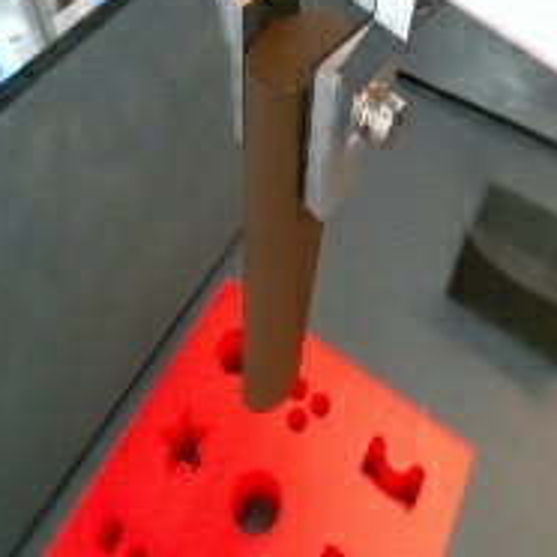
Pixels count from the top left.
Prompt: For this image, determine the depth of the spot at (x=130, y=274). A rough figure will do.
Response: The depth is 44 centimeters.

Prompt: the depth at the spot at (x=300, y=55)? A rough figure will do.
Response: I'd say 12 centimeters.

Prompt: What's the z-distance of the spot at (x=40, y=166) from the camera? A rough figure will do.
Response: The depth is 39 centimeters.

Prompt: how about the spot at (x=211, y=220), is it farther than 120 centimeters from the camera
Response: No.

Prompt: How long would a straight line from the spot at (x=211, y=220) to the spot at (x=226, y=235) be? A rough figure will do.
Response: Best guess: 2 centimeters.

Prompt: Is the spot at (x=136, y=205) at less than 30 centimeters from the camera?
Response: No.

